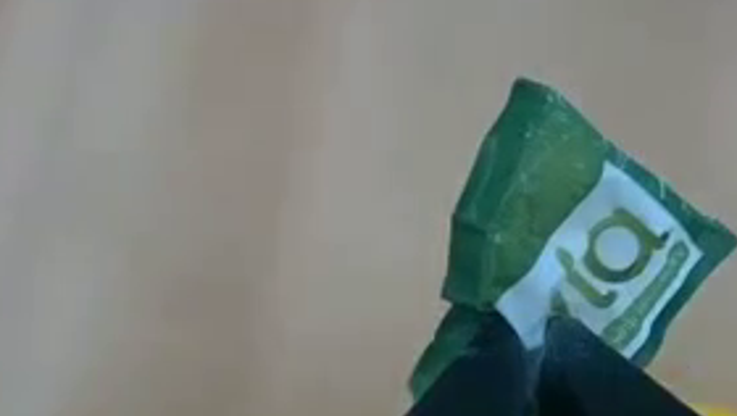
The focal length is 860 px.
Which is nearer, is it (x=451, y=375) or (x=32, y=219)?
(x=451, y=375)

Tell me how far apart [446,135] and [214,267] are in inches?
3.30

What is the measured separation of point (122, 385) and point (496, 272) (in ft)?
0.55

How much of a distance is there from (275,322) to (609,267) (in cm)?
15.8

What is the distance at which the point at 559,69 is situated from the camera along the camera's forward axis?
0.940 ft

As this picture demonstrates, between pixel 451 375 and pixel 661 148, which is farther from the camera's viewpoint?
pixel 661 148

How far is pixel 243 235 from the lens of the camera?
258 mm

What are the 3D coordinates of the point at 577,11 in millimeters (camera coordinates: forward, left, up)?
(293, -73, 68)

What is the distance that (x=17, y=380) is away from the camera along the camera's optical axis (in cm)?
23.9

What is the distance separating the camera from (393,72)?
27.7cm

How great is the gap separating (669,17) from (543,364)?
24.1 centimetres

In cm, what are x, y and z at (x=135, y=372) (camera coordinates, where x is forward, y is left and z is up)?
(24.4, 6.5, -4.6)

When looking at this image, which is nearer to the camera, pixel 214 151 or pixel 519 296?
pixel 519 296

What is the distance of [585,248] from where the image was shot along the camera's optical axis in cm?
10.8

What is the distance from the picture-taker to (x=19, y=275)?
246 mm

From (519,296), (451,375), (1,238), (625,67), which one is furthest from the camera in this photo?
(625,67)

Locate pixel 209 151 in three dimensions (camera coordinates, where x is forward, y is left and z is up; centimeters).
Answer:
(26.2, 4.8, 1.7)

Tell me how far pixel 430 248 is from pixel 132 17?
117mm

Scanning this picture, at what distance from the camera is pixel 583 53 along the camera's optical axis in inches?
11.38

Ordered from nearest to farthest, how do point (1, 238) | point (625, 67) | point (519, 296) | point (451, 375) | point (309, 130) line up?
point (451, 375), point (519, 296), point (1, 238), point (309, 130), point (625, 67)

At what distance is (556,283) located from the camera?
0.351 feet

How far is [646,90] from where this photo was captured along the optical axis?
0.950ft

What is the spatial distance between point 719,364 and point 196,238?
0.562ft
